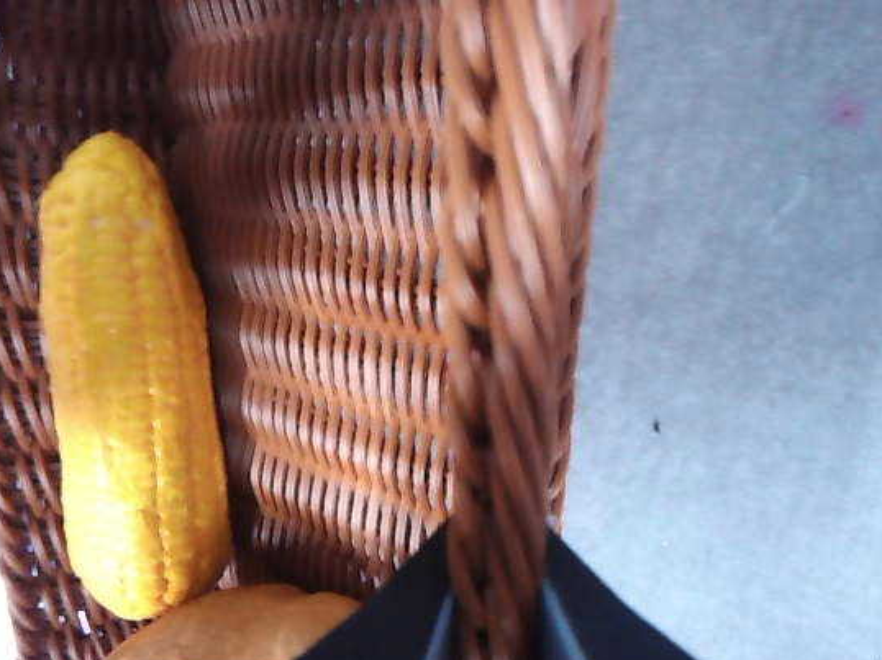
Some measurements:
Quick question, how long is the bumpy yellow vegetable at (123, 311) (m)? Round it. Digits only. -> 0.12
